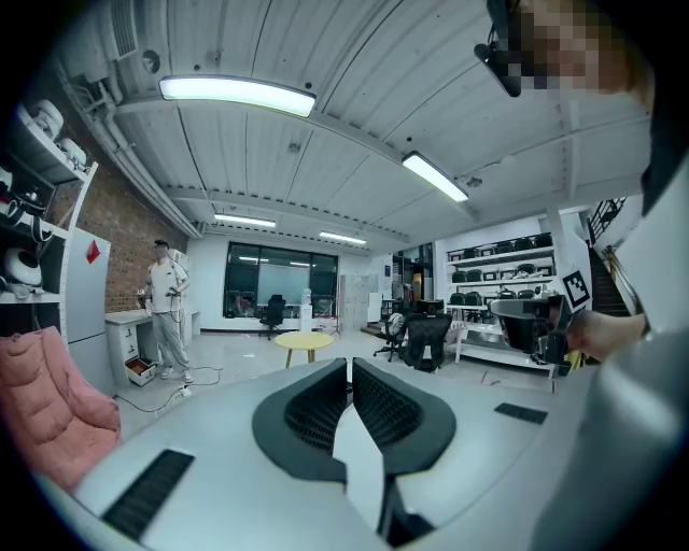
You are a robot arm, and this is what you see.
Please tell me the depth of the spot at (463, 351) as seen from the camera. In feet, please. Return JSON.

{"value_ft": 8.4}

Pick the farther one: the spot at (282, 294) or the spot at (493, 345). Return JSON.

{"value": "spot at (282, 294)"}

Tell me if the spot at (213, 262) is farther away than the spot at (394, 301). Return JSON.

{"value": false}

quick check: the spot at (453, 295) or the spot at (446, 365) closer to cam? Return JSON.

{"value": "spot at (446, 365)"}

